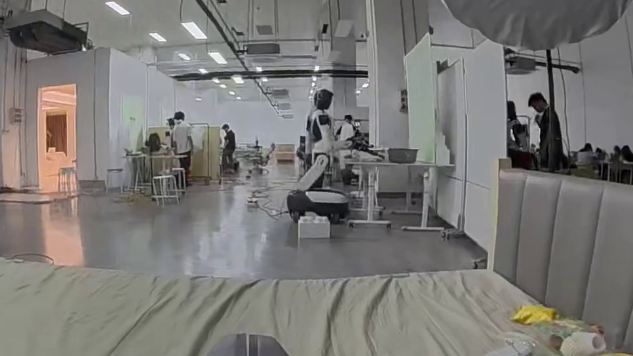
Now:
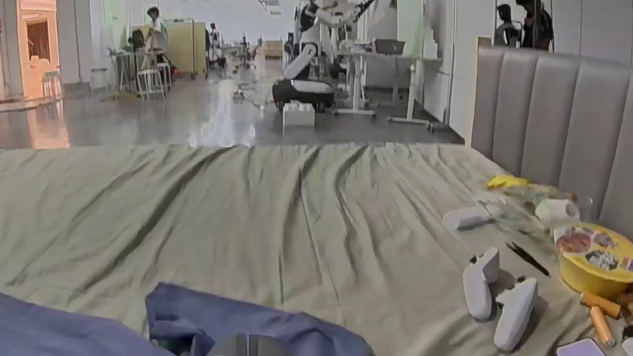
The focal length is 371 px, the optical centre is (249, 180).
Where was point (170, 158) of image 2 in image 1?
[195, 293]
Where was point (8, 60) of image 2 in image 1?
[26, 150]
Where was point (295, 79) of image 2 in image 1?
[309, 189]
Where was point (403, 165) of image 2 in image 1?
[429, 300]
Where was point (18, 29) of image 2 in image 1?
[38, 121]
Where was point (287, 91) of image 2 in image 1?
[302, 202]
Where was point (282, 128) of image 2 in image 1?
[297, 241]
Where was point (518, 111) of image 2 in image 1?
[542, 237]
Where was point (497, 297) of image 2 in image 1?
out of view
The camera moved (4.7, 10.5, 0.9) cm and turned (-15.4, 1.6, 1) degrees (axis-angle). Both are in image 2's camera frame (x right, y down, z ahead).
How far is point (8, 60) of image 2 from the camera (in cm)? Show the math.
Same point in image 1: (26, 150)
Lens distortion: too large to triangulate
Estimated depth ≈ 636.6 cm
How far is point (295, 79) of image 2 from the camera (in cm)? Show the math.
Same point in image 1: (309, 189)
Lens distortion: small
Corrected for the turn = (309, 189) rotated by (15.4, -1.6, -1) degrees = (299, 87)
Parallax in y = 87 - 79 = 8 px, too small to triangulate
Estimated depth ≈ 415.9 cm
